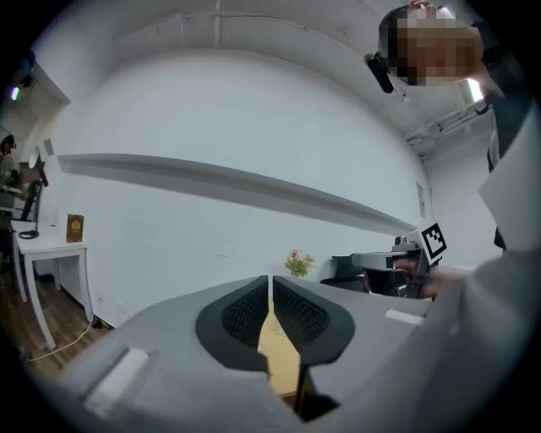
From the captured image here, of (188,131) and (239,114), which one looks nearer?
(188,131)

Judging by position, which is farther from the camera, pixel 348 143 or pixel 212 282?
pixel 348 143

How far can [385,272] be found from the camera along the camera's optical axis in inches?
7.08

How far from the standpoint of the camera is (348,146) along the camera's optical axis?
3.162 feet

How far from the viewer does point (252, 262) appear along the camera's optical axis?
32.35 inches

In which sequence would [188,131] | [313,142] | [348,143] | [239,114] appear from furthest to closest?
[348,143]
[313,142]
[239,114]
[188,131]

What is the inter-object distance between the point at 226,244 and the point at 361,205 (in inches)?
43.68

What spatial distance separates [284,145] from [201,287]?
1.103 meters

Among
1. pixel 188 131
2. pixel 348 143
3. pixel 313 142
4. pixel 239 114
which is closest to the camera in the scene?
pixel 188 131

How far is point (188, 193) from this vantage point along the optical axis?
0.780 metres

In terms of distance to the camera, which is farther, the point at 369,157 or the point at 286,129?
the point at 369,157

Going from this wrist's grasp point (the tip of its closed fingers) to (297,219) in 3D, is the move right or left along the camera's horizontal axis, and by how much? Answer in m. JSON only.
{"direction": "right", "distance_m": 0.187}

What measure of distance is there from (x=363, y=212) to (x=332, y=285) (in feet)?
2.547

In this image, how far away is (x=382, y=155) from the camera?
3.713 feet

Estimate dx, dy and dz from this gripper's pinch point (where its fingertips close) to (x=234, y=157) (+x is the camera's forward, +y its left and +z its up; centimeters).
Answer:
(59.6, 22.5, 39.2)

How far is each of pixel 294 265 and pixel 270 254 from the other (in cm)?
20.7

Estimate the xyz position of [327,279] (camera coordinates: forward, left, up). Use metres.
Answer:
(0.867, -0.431, -0.497)

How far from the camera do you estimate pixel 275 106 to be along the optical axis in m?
0.826

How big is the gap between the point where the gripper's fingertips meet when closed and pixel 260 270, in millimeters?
794

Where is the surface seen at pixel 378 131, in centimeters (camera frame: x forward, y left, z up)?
(120.4, -141.3, 109.9)

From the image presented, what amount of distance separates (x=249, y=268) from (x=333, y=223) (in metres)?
0.761

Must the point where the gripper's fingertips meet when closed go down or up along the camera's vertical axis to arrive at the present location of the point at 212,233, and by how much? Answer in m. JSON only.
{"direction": "down", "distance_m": 0.072}

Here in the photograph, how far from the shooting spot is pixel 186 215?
0.758 m

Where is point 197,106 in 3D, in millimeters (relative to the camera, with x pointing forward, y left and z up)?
(683, 536, 792)

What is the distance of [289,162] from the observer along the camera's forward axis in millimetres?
789

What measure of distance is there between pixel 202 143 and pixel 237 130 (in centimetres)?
23.6

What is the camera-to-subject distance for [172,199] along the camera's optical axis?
745 millimetres
